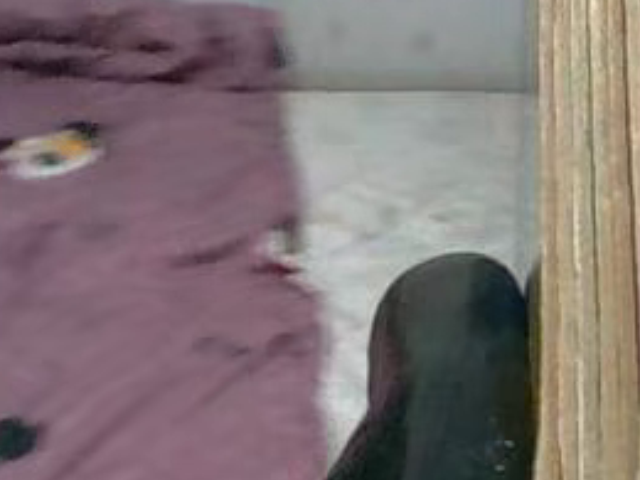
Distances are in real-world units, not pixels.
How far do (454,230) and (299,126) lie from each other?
0.318 meters

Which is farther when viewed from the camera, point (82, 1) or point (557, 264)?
point (82, 1)

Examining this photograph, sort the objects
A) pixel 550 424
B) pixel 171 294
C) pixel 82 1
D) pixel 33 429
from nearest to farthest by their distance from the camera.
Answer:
pixel 550 424 → pixel 33 429 → pixel 171 294 → pixel 82 1

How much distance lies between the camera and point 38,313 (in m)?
0.847

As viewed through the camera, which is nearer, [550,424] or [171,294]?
[550,424]

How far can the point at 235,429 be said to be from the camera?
2.369 ft

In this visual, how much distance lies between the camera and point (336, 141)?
1246 mm

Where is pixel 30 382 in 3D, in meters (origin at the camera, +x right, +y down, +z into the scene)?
(-0.206, 0.104, 0.770)

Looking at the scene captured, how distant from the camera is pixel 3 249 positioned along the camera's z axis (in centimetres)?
93.3

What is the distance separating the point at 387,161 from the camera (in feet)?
3.932

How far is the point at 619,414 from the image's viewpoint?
0.061 meters

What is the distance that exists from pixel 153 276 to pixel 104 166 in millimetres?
221

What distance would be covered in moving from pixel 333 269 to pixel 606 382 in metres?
0.898

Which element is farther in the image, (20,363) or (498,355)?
(20,363)

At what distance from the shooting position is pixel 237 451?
0.700 m

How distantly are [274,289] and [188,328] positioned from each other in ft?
0.297

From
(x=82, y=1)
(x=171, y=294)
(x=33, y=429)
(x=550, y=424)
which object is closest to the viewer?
(x=550, y=424)

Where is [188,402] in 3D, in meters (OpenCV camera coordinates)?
(-0.093, 0.117, 0.747)

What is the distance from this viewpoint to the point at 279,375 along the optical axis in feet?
2.564

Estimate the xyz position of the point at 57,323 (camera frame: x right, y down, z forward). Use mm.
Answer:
(-203, 66, 837)

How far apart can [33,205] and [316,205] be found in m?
0.274

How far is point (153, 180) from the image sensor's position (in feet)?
3.430

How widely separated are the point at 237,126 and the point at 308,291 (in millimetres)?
341
